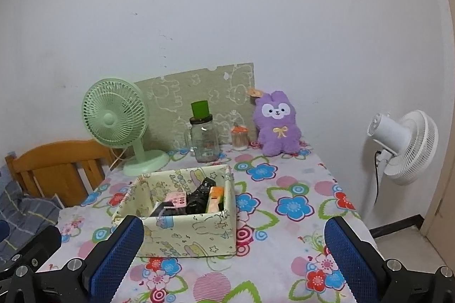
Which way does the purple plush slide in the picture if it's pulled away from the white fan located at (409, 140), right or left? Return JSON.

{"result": "left"}

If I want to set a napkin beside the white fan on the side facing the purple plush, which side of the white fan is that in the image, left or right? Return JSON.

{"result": "left"}

